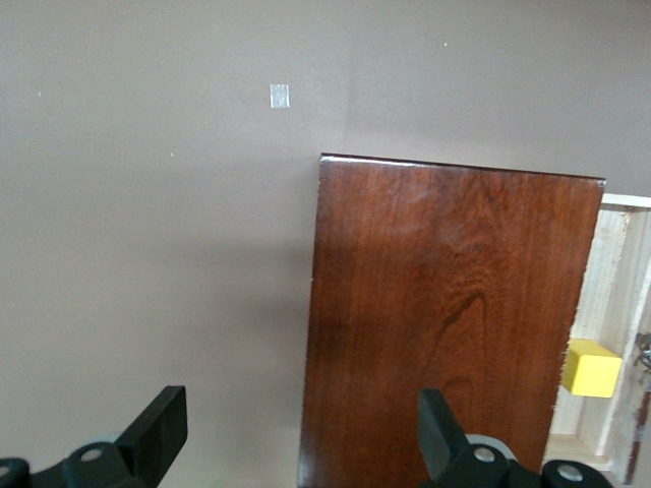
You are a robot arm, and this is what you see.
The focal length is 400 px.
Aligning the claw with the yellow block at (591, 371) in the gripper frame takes 12 in to the right and 4 in down.
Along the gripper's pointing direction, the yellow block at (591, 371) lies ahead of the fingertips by 11 in.
